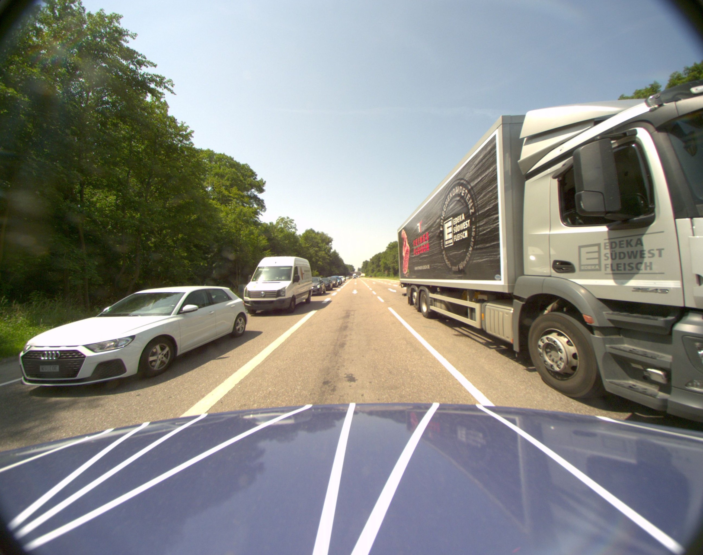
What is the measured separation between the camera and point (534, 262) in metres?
3.38

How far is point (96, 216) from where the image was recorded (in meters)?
9.83

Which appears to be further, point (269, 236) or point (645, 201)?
point (269, 236)

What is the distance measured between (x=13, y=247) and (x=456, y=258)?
61.5 feet

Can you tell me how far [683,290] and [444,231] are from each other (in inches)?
169

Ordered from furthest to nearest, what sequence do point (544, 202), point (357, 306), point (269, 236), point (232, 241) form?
point (269, 236) > point (232, 241) > point (357, 306) > point (544, 202)

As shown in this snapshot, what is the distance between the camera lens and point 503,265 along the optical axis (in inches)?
150

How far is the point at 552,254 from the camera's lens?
3025 mm

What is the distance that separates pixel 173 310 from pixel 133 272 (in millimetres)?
14206

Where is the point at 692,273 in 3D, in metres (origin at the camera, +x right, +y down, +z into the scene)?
(2.57, -0.05, 1.87)

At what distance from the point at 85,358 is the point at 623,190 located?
783cm

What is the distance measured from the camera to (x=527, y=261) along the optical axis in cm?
340

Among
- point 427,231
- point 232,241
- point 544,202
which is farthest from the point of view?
point 232,241

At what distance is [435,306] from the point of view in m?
7.41

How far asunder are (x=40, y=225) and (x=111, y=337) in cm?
1544

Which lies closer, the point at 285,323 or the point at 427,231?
the point at 427,231

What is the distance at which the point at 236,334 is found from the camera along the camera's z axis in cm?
646

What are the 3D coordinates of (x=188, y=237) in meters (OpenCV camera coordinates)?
(-12.69, -3.31, 19.09)

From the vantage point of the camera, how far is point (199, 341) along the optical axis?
16.5ft

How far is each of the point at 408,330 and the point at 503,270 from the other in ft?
12.6

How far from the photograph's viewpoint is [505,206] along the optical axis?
3.81 metres

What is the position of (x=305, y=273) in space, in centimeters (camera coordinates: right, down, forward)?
(-262, -39, 1364)
